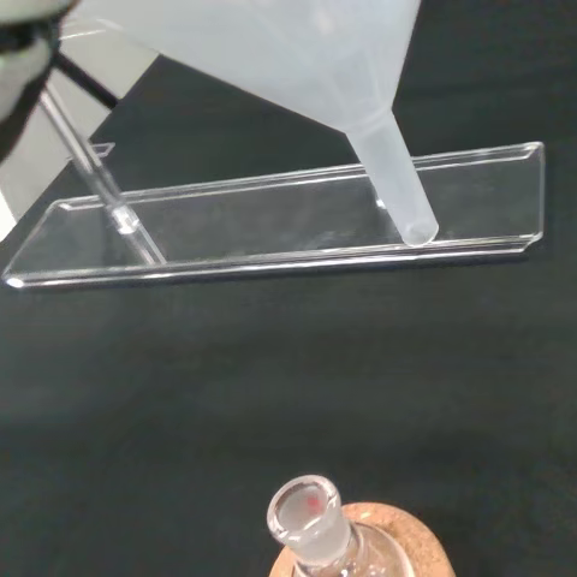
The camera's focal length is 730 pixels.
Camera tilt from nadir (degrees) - 49 deg
